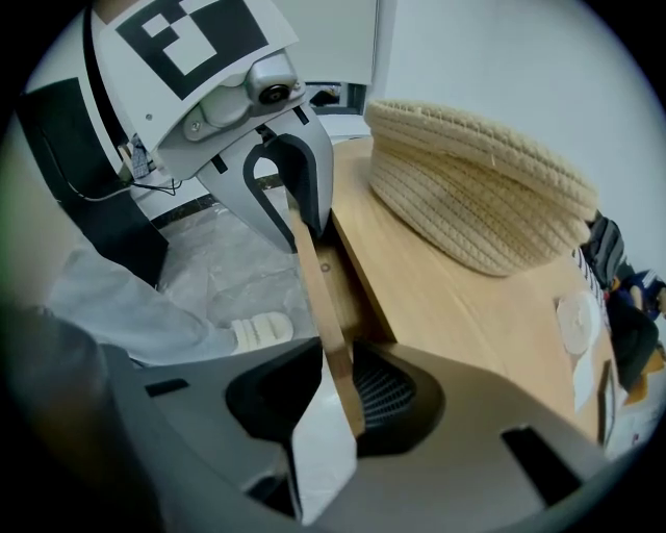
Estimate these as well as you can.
1. Depth reading at the spot at pixel (x=286, y=150)?
approx. 108 millimeters
2. Distance of the spot at pixel (x=202, y=273) from the lens?
approx. 603 millimeters
3. What's the z-distance of the spot at pixel (x=451, y=268) from the camera?
approx. 107 millimeters
